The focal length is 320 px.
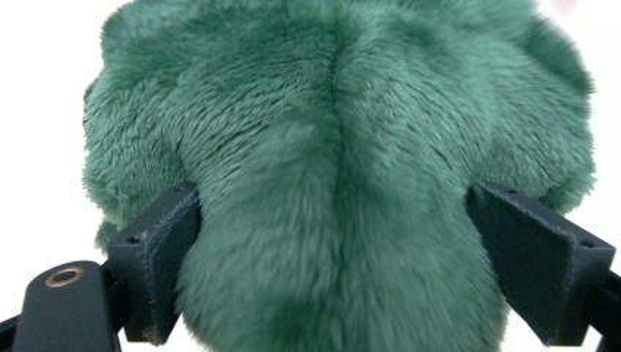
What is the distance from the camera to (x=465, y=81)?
9.3cm

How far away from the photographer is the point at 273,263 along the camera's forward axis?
7.1cm

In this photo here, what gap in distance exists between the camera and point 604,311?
64mm

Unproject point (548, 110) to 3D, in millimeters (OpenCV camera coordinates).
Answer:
(72, -20, 95)

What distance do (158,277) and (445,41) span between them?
3.99 inches

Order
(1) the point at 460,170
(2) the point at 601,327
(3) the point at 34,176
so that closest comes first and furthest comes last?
1. (2) the point at 601,327
2. (1) the point at 460,170
3. (3) the point at 34,176

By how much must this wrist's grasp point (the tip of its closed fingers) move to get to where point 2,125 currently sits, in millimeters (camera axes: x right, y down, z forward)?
(-146, -30, 26)

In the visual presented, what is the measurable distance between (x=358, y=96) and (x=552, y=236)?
0.055m

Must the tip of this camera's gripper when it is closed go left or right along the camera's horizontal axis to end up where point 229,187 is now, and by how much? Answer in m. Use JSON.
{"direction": "left", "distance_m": 0.031}

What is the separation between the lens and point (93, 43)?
16.0 cm

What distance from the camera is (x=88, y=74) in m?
0.153

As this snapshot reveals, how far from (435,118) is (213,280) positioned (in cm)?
7.1

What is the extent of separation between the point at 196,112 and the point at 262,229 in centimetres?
4.1

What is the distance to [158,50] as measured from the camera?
96 mm

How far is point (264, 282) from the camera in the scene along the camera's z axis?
2.75 inches

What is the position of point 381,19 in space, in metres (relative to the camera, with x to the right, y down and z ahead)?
(0.021, -0.047, 0.094)

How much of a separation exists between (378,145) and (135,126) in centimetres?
7.0

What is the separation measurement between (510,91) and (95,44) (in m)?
0.186

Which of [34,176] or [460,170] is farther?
[34,176]

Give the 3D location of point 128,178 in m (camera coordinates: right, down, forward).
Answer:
(-0.054, 0.001, 0.094)

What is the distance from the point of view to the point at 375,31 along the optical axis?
0.093m

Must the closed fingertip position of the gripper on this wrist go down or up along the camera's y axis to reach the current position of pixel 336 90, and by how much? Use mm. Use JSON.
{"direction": "up", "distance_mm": 30}

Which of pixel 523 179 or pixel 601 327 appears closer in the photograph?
pixel 601 327

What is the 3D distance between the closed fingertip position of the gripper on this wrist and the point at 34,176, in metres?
0.128

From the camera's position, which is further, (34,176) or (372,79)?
(34,176)

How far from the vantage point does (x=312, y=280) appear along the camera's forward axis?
0.069 m

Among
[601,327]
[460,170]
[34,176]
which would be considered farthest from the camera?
[34,176]
